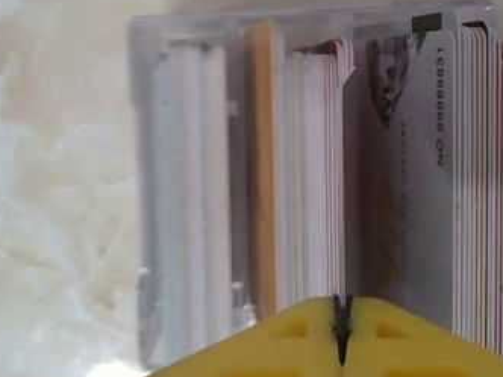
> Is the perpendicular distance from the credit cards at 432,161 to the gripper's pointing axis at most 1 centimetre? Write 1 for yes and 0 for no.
0
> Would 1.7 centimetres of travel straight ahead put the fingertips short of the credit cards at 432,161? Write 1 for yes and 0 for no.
1
